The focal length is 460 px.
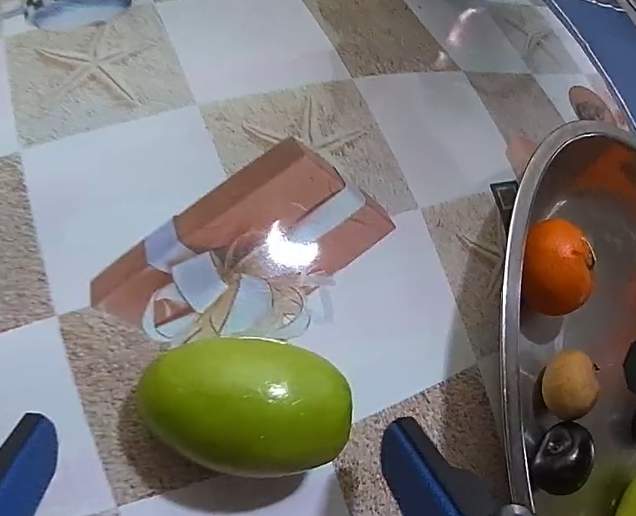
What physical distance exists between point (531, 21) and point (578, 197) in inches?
5.76

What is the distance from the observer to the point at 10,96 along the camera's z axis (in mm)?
137

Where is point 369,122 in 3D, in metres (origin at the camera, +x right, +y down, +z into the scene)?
(0.022, -0.054, 0.181)

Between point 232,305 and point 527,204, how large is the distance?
0.108 m

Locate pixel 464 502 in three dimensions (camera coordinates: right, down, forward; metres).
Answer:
(0.031, 0.046, 0.078)

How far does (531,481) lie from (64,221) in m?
0.197

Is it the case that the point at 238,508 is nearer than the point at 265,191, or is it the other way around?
the point at 238,508

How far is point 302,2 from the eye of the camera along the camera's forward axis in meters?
0.197

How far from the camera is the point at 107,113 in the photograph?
148mm

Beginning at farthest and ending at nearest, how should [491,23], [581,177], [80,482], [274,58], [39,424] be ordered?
[491,23]
[581,177]
[274,58]
[80,482]
[39,424]

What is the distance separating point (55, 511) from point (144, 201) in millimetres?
103

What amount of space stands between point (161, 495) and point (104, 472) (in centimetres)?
1.8

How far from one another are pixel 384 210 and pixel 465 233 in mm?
37

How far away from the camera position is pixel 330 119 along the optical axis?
176 millimetres

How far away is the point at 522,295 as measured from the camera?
17.2 centimetres

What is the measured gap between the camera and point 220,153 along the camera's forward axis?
0.157 meters

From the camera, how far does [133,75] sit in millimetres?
156

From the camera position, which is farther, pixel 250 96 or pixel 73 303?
pixel 250 96

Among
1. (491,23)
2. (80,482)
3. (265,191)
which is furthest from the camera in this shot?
(491,23)

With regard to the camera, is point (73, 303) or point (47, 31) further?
point (47, 31)

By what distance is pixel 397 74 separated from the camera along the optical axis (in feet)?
0.645

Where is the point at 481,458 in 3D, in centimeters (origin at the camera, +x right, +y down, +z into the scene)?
(6.4, 7.1, 15.3)

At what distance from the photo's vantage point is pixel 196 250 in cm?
14.3
